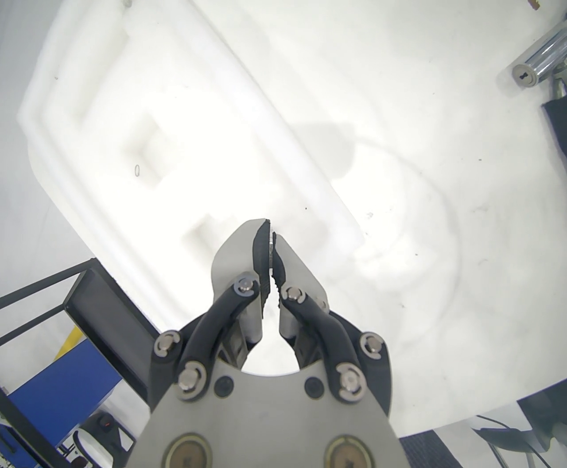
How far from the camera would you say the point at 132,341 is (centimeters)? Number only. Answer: 67.2
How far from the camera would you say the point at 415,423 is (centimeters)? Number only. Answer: 21.5
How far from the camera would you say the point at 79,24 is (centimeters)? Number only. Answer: 14.5
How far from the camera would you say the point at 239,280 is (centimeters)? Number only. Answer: 9.1
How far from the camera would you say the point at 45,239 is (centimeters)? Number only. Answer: 122.8
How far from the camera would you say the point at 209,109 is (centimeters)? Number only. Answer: 14.3
